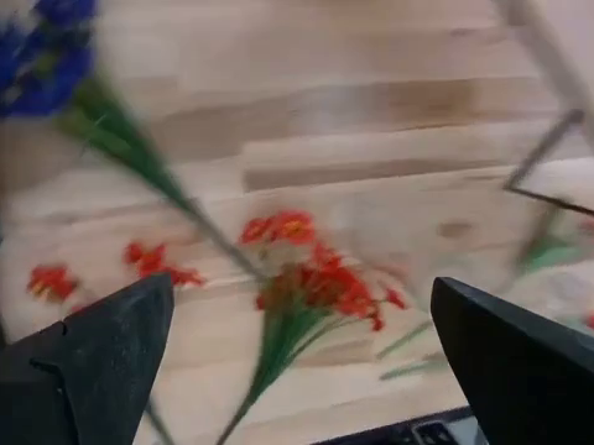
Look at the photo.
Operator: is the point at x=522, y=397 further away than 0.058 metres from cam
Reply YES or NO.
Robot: YES
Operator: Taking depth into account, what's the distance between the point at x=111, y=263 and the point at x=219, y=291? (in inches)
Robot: Approximately 3.9 inches.
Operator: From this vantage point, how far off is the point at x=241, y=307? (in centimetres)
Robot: Approximately 39.1 centimetres.
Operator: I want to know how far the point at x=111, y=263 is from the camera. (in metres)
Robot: Approximately 0.341 metres.
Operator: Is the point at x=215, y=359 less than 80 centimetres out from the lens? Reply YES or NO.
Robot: YES
